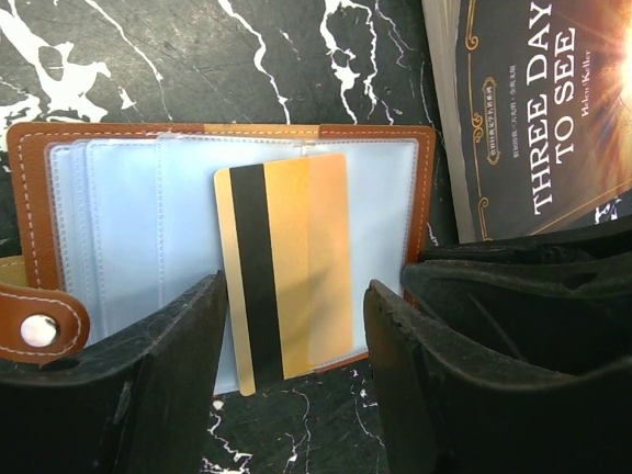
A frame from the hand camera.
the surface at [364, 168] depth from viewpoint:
17.2 centimeters
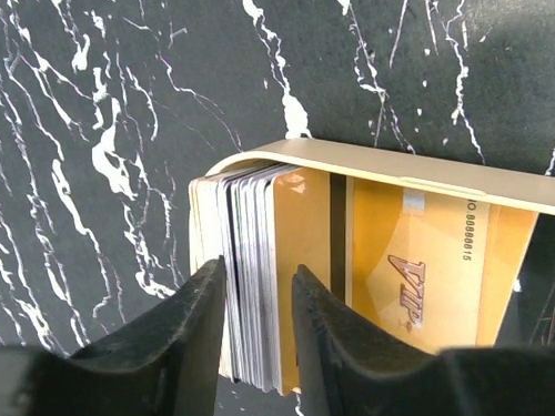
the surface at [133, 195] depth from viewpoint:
25.6 centimeters
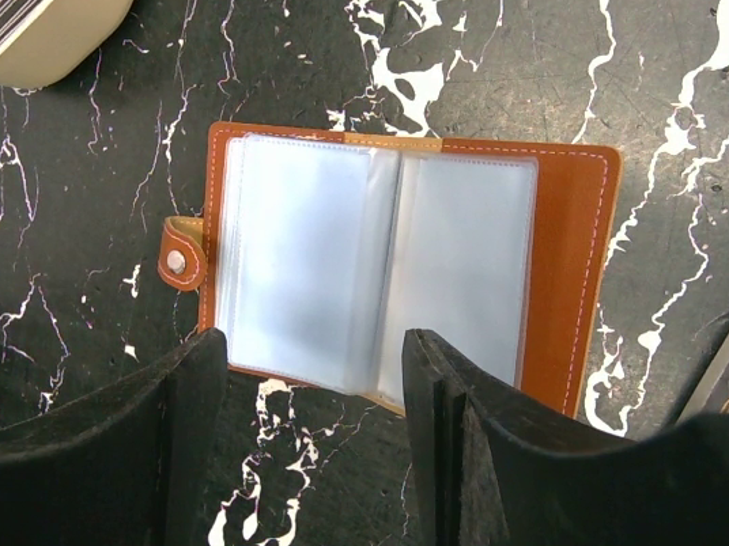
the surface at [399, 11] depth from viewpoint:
19.6 centimeters
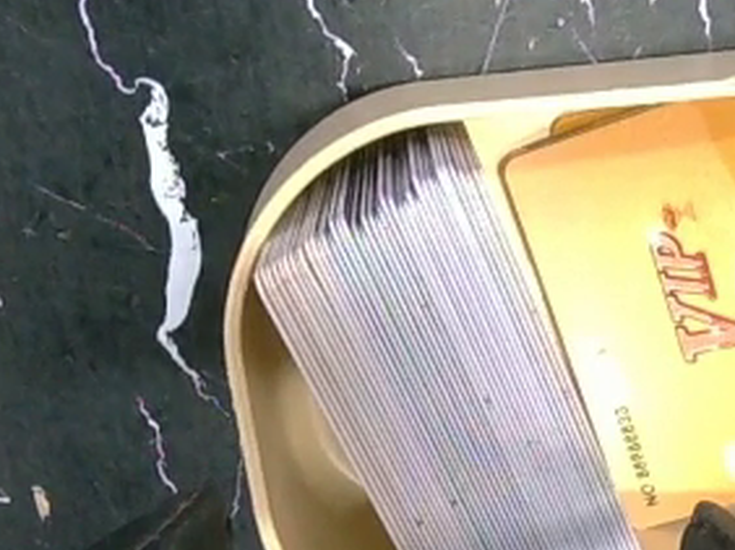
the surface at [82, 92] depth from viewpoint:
19.3 centimeters
